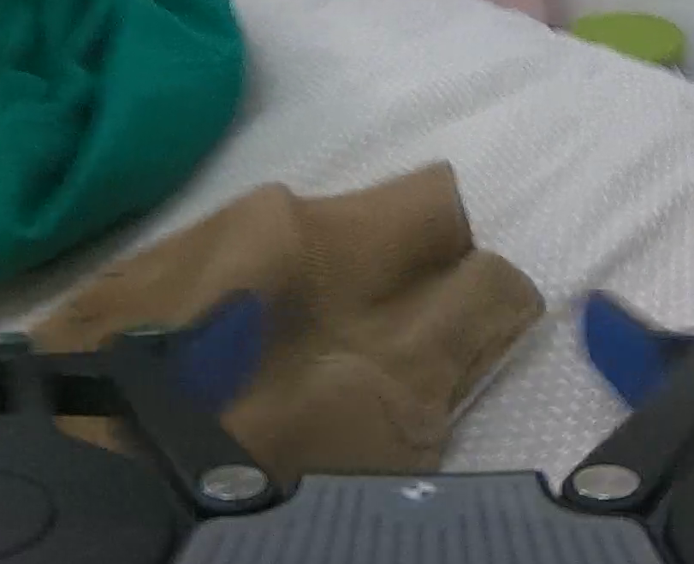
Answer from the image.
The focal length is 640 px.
1. Looking at this photo, what's the depth of the spot at pixel <49, 264>? In mm, please.
291 mm.
2. between the spot at pixel <168, 442> and the spot at pixel <139, 228> which is further from camera
The spot at pixel <139, 228>.
3. what is distance of the spot at pixel <388, 280> to the camera
In mm, please.
209 mm.
4. Which lies at the greater depth: the spot at pixel <65, 379> or the spot at pixel <334, 16>?
The spot at pixel <334, 16>.
5. Compute the depth of the spot at pixel <582, 258> in camera coordinates. In mm, please.
228 mm.
